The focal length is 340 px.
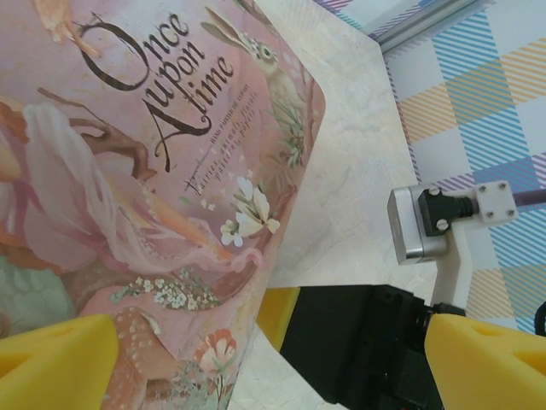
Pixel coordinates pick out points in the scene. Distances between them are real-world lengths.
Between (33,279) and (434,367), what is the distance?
11.3 centimetres

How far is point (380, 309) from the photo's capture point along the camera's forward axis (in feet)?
0.542

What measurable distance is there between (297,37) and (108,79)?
0.344m

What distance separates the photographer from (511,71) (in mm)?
556

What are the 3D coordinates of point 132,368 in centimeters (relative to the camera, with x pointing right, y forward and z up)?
(-4.3, 10.6, -5.2)

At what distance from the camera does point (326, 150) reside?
396mm

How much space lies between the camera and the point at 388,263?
1.452 ft

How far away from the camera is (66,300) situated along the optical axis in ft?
0.320

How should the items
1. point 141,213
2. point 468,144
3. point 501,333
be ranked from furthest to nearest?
point 468,144 → point 141,213 → point 501,333

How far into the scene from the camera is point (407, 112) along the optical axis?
67.1cm

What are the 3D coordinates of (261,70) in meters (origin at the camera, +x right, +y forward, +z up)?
(-0.004, 0.185, 0.075)

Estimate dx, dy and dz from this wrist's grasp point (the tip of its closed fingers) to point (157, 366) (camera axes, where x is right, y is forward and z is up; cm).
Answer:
(-3.8, 1.9, -1.9)

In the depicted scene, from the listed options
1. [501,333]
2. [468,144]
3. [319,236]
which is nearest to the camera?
[501,333]

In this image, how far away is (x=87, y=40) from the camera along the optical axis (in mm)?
118

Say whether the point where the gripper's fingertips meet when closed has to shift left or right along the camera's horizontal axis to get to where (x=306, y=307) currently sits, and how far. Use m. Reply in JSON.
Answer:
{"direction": "right", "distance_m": 0.019}

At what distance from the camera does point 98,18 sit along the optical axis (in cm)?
12.3

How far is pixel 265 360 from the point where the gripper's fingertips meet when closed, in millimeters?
183

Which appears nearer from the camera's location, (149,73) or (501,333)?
(501,333)

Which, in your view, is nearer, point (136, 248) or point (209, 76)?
point (136, 248)

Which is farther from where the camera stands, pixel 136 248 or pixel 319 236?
pixel 319 236

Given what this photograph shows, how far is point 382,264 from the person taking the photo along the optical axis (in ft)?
1.410

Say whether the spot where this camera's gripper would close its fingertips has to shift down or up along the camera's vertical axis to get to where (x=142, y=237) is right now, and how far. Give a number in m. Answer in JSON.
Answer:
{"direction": "up", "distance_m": 0.024}

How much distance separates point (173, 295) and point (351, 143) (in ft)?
1.225

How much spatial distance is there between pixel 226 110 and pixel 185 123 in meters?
0.026

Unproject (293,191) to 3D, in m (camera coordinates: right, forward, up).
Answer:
(0.014, 0.185, 0.008)

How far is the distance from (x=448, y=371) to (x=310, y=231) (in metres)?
0.253

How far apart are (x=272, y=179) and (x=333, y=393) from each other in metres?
0.108
